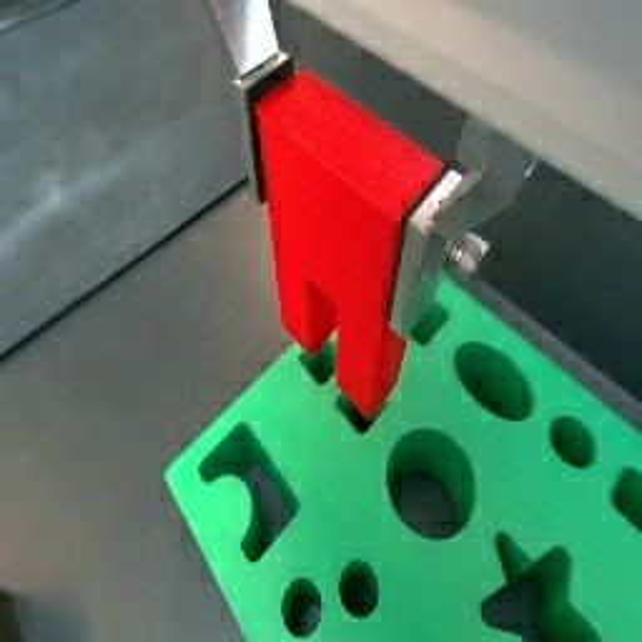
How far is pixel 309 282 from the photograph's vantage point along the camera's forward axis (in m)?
0.170

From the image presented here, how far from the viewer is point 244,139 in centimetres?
14.4

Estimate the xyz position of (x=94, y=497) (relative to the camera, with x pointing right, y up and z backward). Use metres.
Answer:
(-0.171, -0.103, -0.301)

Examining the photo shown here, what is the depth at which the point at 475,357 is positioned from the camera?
0.962 feet

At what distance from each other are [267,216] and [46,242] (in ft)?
0.750

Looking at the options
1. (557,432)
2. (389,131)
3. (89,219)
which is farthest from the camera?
(89,219)

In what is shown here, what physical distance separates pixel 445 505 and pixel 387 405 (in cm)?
7.4

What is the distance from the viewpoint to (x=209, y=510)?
238 mm

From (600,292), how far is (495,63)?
307mm

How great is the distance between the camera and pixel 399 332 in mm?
139

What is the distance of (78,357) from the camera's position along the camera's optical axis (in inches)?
14.61

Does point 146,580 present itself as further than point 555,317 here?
No

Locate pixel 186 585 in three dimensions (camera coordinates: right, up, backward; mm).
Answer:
(-87, -137, -267)

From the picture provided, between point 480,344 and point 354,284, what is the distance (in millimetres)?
182

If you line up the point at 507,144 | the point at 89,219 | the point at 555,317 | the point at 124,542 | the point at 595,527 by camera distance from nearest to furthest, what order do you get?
the point at 507,144
the point at 595,527
the point at 124,542
the point at 555,317
the point at 89,219

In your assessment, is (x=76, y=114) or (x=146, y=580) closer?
(x=146, y=580)

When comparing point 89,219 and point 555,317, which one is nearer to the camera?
point 555,317

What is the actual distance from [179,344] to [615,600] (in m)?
0.343

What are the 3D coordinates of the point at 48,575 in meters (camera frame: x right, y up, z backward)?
(-0.188, -0.136, -0.275)

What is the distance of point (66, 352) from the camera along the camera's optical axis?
37.5cm

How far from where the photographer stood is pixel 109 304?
0.402 metres

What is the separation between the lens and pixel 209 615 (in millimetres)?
257

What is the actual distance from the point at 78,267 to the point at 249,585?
0.321 m
